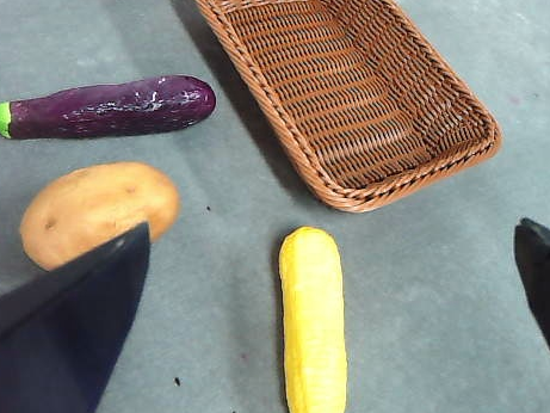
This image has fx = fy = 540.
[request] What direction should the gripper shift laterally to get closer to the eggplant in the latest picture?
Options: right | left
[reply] left
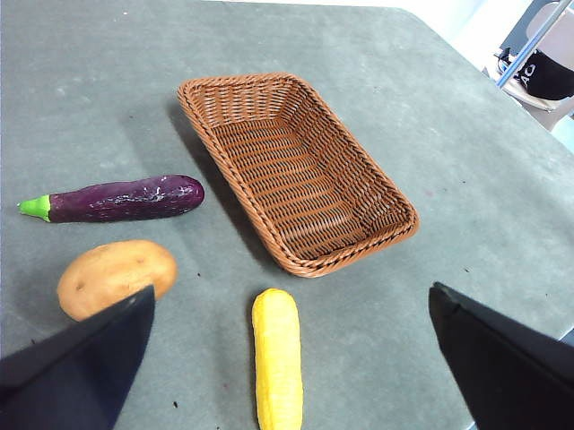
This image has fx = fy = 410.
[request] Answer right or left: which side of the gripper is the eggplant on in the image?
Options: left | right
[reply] left
